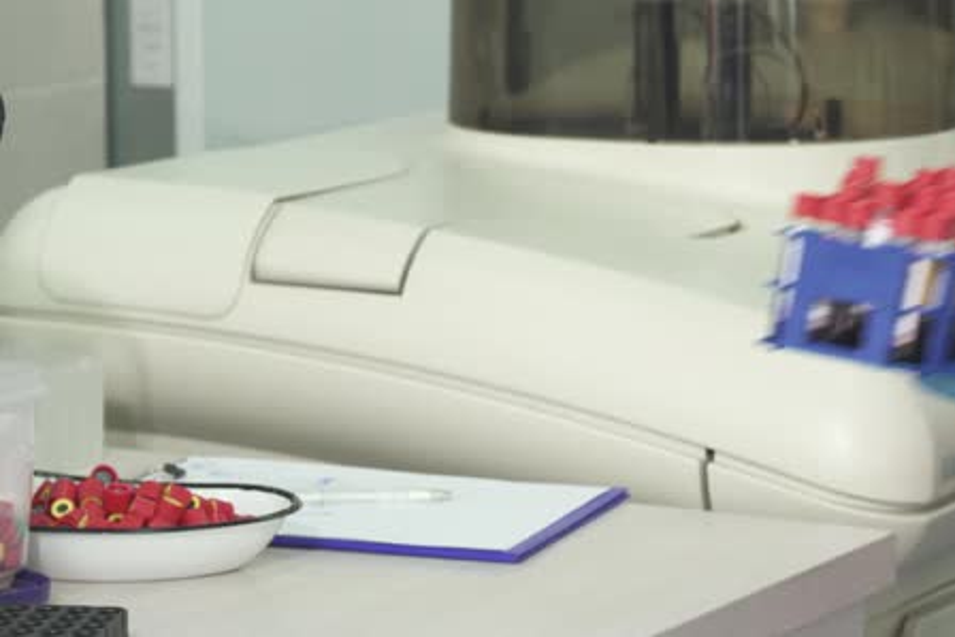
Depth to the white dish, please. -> Estimated at 2.21 m.
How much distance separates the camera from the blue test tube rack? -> Somewhere near 2.07 m.
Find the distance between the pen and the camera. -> Looks like 2.39 m.
